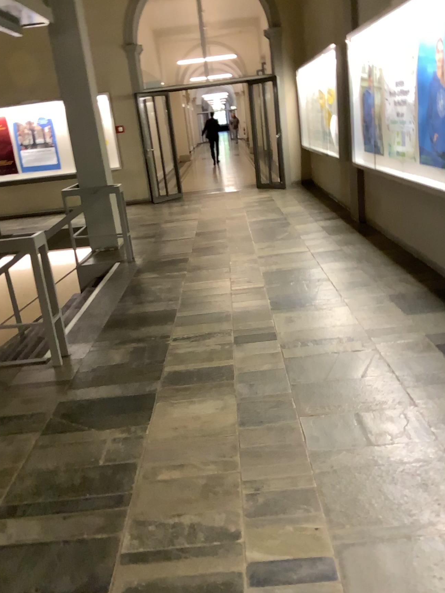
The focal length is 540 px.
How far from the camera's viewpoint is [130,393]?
319 cm

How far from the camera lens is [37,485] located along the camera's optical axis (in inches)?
95.9

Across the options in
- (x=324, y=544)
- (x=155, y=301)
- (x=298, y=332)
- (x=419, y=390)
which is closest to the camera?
(x=324, y=544)

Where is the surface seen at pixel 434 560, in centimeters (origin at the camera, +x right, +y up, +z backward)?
(70, -87, -180)

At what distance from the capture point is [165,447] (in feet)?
8.56

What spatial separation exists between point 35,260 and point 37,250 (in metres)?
0.07

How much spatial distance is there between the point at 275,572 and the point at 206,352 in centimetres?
190

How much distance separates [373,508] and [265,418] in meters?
0.79

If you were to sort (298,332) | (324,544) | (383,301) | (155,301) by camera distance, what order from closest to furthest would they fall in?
(324,544)
(298,332)
(383,301)
(155,301)

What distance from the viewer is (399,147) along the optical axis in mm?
4880

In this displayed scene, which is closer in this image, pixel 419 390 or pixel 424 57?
pixel 419 390

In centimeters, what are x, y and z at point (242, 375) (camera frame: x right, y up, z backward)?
(12, -47, -323)

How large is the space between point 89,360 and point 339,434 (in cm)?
189

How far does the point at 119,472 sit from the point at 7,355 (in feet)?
6.44

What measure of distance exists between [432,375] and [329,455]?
90 cm

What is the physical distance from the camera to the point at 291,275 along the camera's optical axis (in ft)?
16.3

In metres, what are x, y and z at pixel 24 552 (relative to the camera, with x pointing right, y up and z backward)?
(-0.74, -0.96, -2.05)

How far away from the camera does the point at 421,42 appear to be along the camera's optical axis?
4154 millimetres

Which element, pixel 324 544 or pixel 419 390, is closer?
pixel 324 544

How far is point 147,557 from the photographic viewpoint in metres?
1.95

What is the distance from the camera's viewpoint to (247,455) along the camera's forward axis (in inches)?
97.4

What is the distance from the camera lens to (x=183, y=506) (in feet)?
7.18
